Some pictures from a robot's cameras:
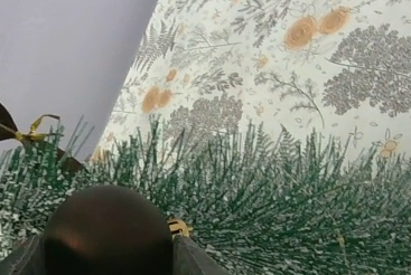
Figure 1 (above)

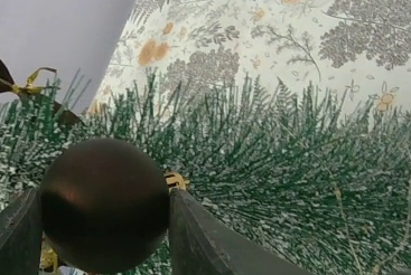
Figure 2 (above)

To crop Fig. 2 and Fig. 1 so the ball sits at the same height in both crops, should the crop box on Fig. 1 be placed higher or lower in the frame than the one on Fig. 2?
Lower

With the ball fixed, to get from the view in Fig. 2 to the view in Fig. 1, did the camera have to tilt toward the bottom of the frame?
No

